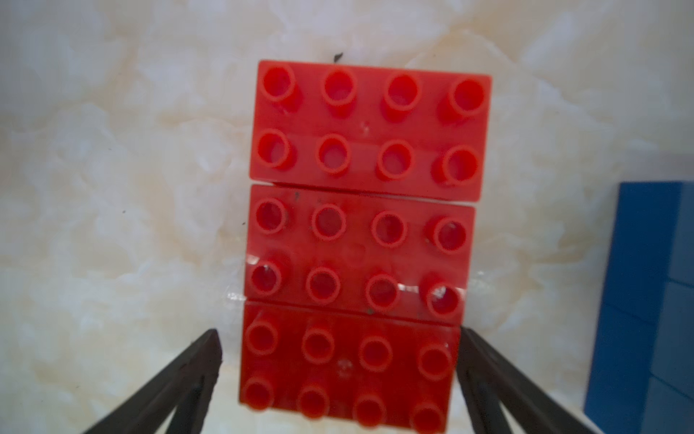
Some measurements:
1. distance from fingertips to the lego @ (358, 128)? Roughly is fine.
Close to 8 cm.
